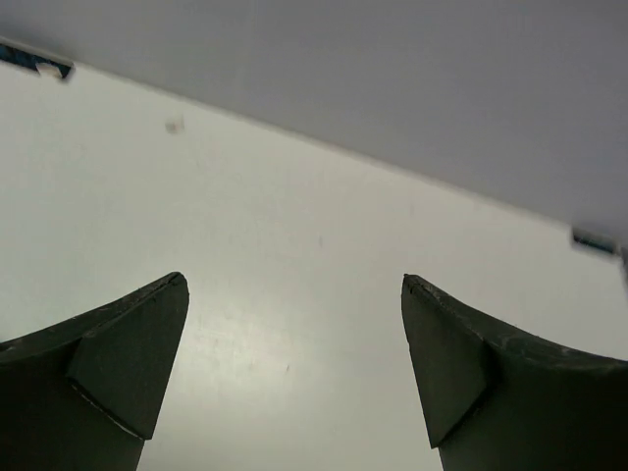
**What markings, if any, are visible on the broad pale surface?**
The pale surface bears a few small, faint smudges or spots.

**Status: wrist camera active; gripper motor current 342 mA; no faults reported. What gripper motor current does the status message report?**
342 mA

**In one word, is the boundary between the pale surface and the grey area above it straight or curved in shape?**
Straight

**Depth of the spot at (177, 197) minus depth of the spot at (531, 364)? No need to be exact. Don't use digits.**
forty-six centimetres

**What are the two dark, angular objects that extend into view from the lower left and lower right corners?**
They are the fingers of the gripper.

